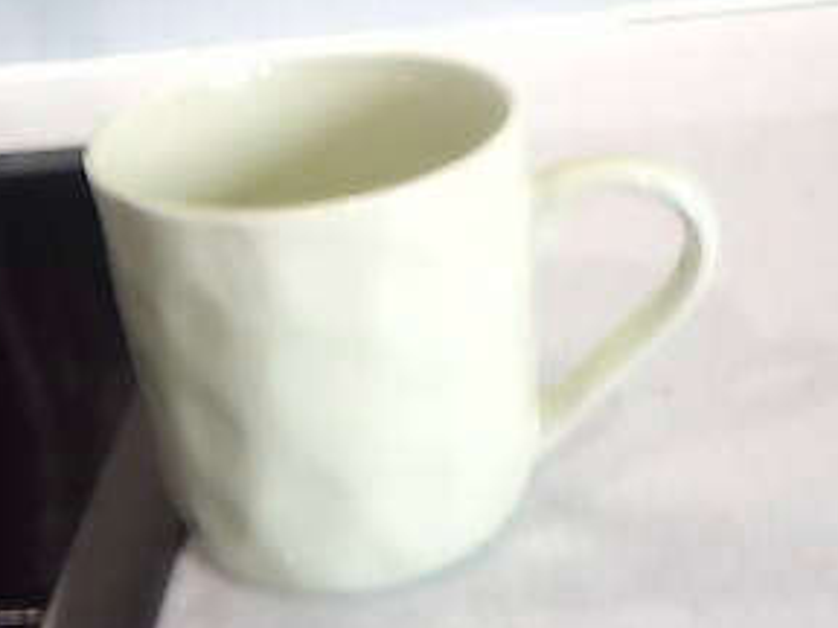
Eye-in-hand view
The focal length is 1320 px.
Query: Find the true width of the mug at (333, 329). Give it in centimeters. A rough figure will do.
Result: 12 centimetres
Query: How far away does the mug at (333, 329) sit from the point where this was shot in centimeters? A rough figure will do.
Result: 24 centimetres
